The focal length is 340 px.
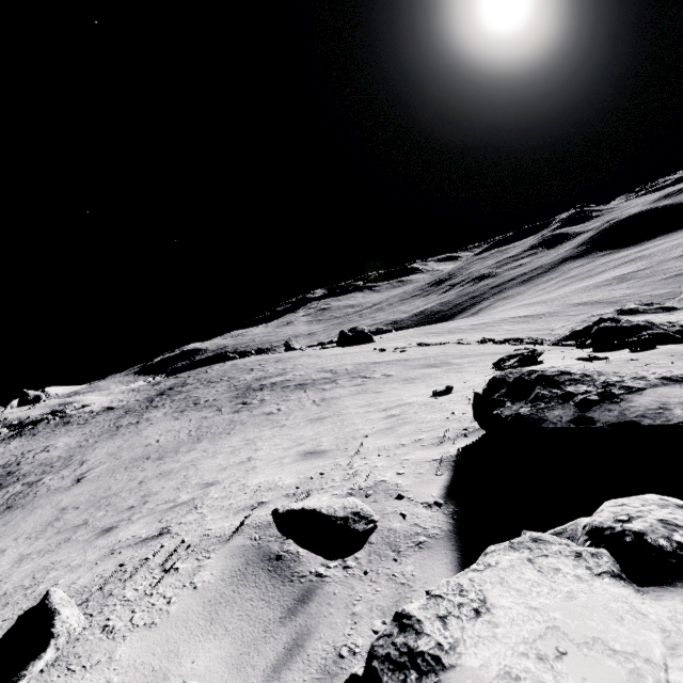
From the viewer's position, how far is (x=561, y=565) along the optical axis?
3.41ft

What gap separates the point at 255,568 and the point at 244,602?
33 cm

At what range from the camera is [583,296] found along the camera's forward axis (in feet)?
193

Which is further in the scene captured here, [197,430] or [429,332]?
[429,332]

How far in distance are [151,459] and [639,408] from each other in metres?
15.8

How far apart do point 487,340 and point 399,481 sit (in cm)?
3255

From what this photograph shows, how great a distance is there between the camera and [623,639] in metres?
0.75

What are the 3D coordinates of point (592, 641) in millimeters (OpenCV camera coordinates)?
(549, 656, 746)

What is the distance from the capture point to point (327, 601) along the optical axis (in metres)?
2.09

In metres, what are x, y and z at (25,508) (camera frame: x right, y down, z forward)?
(-11.53, 6.09, 12.45)

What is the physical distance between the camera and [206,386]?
3591 centimetres

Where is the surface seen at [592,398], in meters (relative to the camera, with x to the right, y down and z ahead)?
(1.84, 0.42, 2.50)

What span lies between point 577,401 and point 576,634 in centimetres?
217

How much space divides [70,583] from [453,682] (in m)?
4.58

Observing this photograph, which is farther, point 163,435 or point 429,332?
point 429,332

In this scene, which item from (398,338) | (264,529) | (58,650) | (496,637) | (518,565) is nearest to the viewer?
(496,637)

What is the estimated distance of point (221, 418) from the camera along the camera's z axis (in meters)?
18.2

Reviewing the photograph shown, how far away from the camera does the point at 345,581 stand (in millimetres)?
2213

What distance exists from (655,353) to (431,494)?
794 centimetres

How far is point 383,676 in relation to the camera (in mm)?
718

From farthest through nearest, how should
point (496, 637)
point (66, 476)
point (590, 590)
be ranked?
point (66, 476)
point (590, 590)
point (496, 637)

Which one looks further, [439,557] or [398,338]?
[398,338]

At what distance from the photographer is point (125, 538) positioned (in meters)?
4.73
